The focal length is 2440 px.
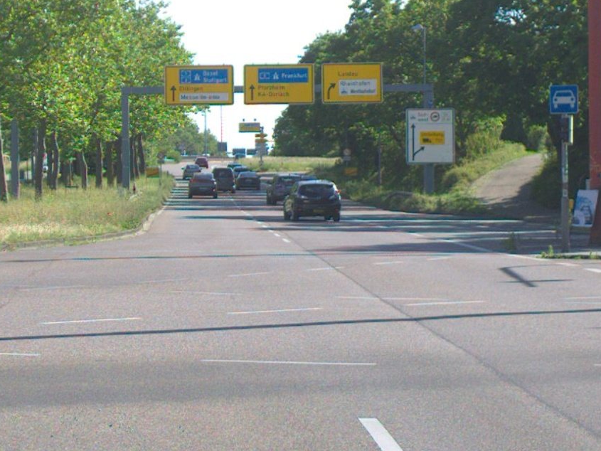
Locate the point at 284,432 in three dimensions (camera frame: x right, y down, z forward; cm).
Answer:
(-10, 126, 1499)

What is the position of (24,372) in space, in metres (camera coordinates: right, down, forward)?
(-2.15, 1.14, 18.99)

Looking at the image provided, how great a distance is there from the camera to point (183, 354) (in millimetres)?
21066

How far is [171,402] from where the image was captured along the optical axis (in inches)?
658

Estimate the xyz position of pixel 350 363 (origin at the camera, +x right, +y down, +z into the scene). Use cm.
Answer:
(41, 113, 2014)

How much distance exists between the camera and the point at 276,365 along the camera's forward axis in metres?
19.9

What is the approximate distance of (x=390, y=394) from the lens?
17408 mm

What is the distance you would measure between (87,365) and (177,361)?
35.5 inches

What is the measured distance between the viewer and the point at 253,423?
15408 mm

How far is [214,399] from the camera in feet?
55.9

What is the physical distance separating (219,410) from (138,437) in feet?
5.59

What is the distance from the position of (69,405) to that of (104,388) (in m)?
1.46

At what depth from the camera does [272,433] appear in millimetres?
14772

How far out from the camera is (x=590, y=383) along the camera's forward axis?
18.8m

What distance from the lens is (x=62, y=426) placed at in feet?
49.5

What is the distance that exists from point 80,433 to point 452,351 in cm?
770
